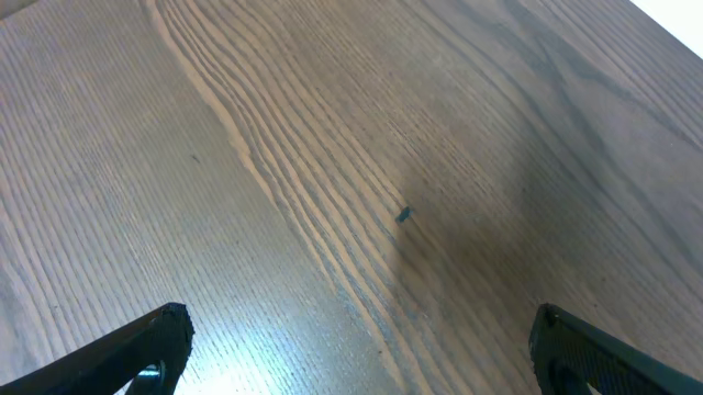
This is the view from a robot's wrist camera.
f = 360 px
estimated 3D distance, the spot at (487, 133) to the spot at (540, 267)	0.110 m
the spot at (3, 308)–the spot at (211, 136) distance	0.190 m
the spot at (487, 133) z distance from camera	0.287 m
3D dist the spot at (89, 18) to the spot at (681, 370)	0.549 m
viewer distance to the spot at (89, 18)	0.328 m
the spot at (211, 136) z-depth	0.291 m
